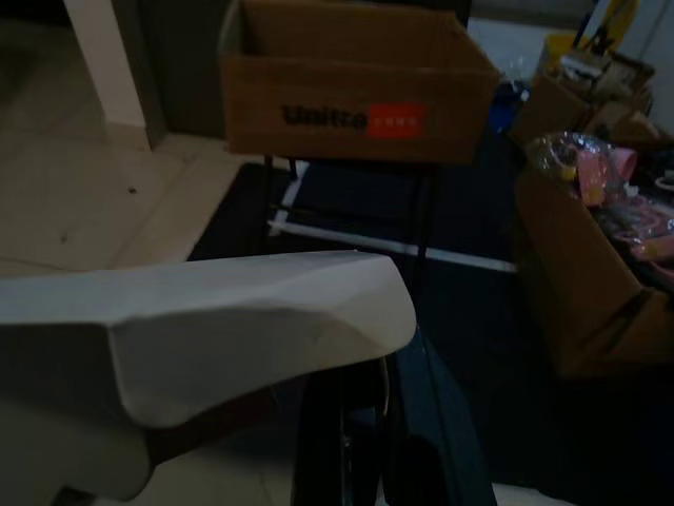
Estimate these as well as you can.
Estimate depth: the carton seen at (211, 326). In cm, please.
6.5
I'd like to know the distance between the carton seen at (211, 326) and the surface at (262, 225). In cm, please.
117.6
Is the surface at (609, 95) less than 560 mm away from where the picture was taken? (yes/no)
No.
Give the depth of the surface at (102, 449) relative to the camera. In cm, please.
6.6
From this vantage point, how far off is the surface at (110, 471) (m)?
0.068
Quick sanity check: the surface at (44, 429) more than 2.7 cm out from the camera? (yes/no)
Yes.
